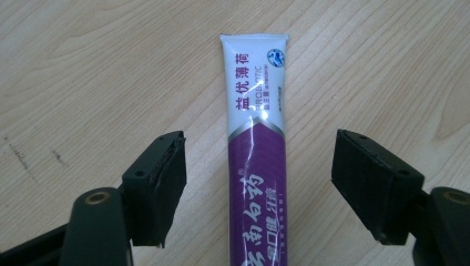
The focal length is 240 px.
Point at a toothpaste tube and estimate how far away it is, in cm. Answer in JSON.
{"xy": [253, 51], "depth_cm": 15.4}
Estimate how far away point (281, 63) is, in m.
0.155
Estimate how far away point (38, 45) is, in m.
0.179
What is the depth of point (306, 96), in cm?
16.1
